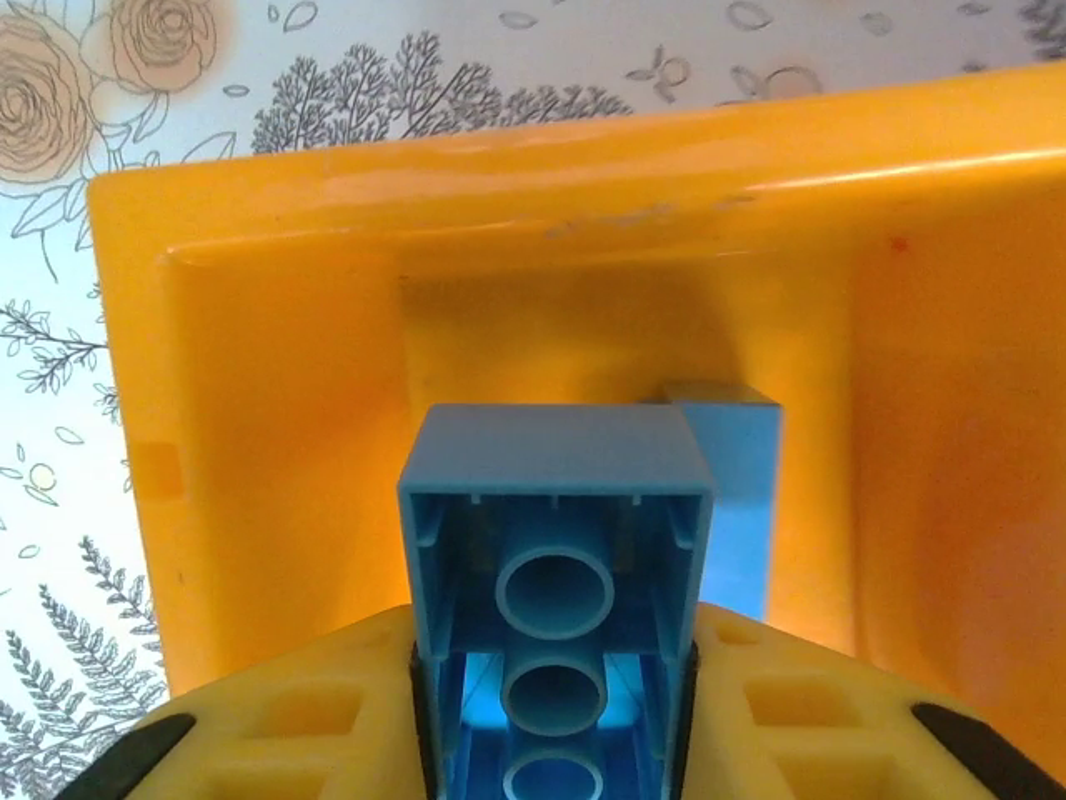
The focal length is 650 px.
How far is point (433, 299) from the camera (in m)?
0.147
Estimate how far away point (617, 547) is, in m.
0.082
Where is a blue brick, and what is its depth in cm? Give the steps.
Location: (555, 484)
Edges: (413, 602), (697, 602)
Apparent span = 697 - 413 = 284 px
Physical span ≈ 3.1 cm
Depth = focal length × physical span / apparent span = 650 × 3.1 / 284 = 7.1 cm
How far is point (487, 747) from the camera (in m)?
0.090
